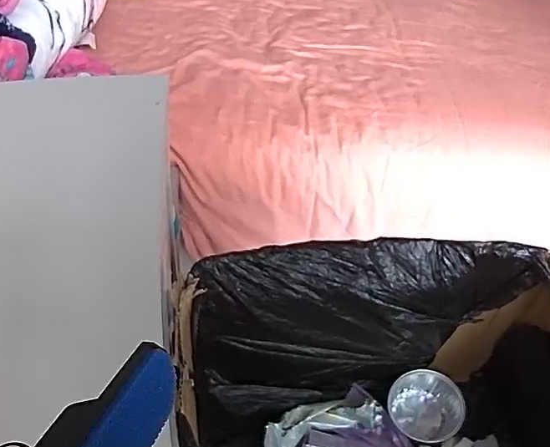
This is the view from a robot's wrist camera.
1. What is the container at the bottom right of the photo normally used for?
Holding trash
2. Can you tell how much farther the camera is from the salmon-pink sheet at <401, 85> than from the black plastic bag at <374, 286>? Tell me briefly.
Something like 56.1 centimetres.
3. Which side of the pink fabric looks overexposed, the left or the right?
The right side
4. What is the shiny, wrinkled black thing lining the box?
A plastic bag
